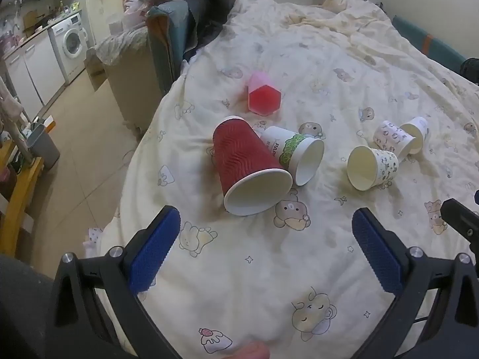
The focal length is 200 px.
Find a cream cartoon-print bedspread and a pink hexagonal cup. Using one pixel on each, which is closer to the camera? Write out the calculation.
Cream cartoon-print bedspread: pixel (250, 272), depth ≈ 18.9 cm
Pink hexagonal cup: pixel (263, 96), depth ≈ 37.3 cm
Depths: 18.9 < 37.3
Answer: cream cartoon-print bedspread
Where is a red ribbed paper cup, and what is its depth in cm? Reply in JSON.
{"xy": [246, 163], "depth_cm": 22.0}
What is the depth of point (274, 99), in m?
0.379
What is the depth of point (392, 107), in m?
0.442
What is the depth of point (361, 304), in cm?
17.2
